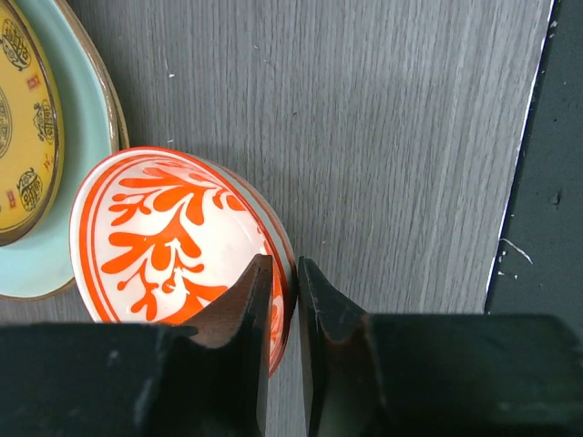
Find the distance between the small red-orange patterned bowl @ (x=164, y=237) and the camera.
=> 179 mm.
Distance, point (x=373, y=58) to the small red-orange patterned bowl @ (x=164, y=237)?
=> 131 mm.
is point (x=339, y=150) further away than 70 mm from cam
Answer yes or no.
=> Yes.
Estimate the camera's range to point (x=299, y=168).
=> 185 mm.
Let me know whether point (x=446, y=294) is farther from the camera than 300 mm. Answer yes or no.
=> No.
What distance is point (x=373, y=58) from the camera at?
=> 162 mm.
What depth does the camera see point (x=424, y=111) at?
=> 162 mm.
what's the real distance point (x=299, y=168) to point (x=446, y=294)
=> 98 mm.
